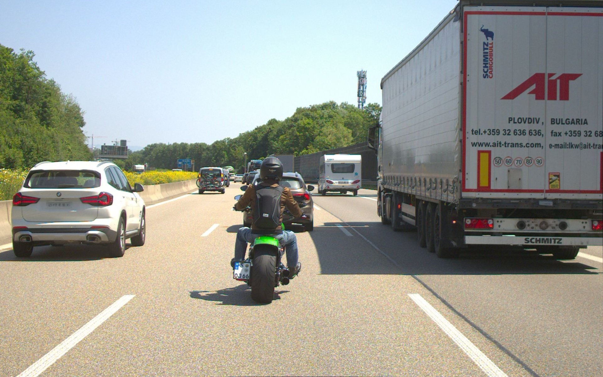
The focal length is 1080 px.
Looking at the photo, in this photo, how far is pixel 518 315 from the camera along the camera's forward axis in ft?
37.1

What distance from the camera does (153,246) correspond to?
21.4 metres

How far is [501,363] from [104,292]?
609 cm

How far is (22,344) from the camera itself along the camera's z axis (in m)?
9.37

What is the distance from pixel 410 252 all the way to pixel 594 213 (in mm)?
4664

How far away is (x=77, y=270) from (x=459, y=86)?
251 inches

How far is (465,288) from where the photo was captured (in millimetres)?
13908

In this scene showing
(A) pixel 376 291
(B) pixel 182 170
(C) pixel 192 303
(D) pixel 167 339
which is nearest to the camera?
(D) pixel 167 339

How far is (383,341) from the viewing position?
961 centimetres

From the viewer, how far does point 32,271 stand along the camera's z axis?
53.2ft

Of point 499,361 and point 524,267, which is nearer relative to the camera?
point 499,361

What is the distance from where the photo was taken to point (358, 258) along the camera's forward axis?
1859 cm

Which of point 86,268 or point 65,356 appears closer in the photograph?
point 65,356

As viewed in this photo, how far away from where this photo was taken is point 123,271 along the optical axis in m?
16.0

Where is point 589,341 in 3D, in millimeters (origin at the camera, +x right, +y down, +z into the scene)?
(2625, 1407, 9751)

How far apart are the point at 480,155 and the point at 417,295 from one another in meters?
3.24

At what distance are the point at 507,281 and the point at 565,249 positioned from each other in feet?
13.9

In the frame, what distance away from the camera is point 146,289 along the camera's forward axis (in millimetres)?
13628

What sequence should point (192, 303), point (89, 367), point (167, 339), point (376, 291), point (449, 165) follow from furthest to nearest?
point (449, 165), point (376, 291), point (192, 303), point (167, 339), point (89, 367)

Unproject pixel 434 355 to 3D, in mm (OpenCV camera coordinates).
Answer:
(1106, 1384, 8791)

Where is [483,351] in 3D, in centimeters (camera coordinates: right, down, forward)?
(156, 140, 911)

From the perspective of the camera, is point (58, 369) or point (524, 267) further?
point (524, 267)

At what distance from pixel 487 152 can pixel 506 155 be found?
265 millimetres
